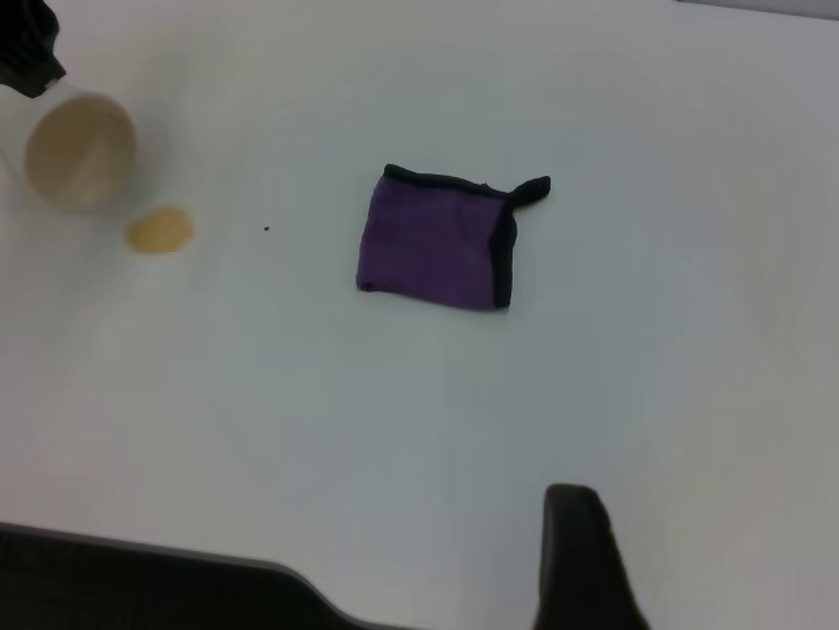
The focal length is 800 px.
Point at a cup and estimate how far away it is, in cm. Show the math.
Pixel: (68, 141)
Endpoints: (68, 84), (68, 210)
Apparent span = 210 - 84 = 126 px
Real span: about 9.1 cm
Distance = focal length * real span / apparent span = 800 * 9.1 / 126 = 57.8 cm
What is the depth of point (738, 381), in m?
0.54
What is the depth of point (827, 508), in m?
0.49
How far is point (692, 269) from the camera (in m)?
0.59
